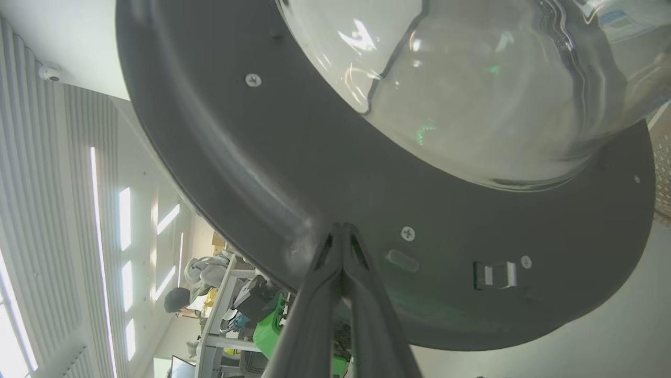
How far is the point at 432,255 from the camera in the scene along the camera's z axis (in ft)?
0.460
